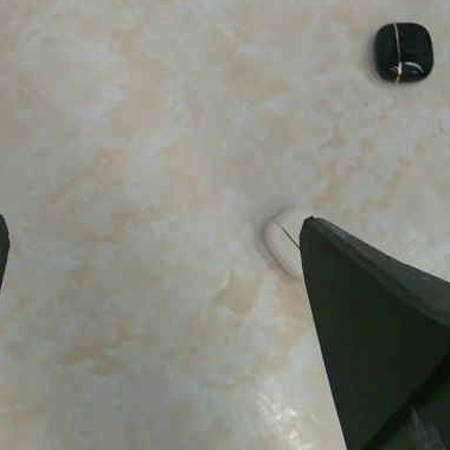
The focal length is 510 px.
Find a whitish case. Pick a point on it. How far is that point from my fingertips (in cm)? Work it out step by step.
Where the fingertips would meet: at (149, 232), depth ≈ 14.9 cm
Whitish case: at (284, 237), depth ≈ 37.8 cm
Forward = object depth − fingertip depth = 37.8 − 14.9 = 22.9 cm
Right of the fingertips ≈ 10.0 cm
Down from the fingertips ≈ 3.4 cm
Total distance = √(forward² + right² + down²) = √(22.9² + 10.0² + 3.4²) = 25.2 cm
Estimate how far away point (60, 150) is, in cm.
45.1
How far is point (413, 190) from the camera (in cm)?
39.8
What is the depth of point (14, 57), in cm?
49.1
